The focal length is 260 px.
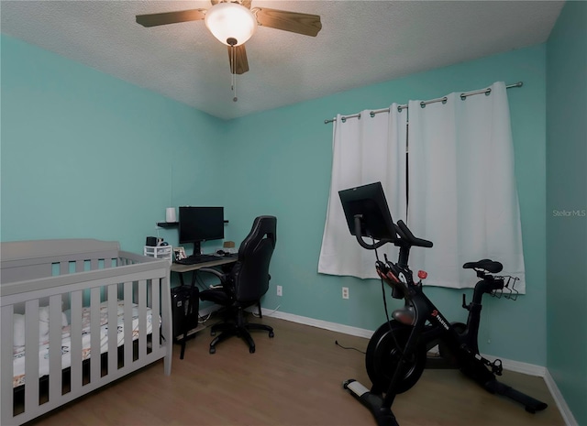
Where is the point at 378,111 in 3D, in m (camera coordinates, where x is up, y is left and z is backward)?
(0.93, -0.78, -2.39)

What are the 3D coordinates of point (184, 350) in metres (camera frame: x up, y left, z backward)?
(-1.16, 0.91, -2.20)

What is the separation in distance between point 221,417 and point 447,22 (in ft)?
9.14

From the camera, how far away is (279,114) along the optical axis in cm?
302

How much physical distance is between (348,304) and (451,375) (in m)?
0.95

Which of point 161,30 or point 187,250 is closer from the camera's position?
point 161,30

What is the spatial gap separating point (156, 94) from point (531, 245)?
352 centimetres

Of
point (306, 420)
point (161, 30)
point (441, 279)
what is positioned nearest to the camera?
point (306, 420)

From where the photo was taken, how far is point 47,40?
1.85m

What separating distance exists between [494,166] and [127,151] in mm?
3093

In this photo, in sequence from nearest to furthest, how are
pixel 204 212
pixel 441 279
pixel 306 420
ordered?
pixel 306 420 < pixel 441 279 < pixel 204 212

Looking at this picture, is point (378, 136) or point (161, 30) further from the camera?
point (378, 136)

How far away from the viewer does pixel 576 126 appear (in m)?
1.42

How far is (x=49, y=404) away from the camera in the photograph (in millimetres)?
1378

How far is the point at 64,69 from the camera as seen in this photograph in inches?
80.4

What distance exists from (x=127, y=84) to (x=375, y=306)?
310 centimetres

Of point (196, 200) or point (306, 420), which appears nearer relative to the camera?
point (306, 420)

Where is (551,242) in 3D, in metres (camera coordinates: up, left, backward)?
(-0.20, -1.74, -1.76)

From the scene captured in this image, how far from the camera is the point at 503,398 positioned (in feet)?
5.36

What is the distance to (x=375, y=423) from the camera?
144 centimetres

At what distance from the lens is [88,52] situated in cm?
198

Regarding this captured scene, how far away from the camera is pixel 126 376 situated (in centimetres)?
185

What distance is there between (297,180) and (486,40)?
189 cm
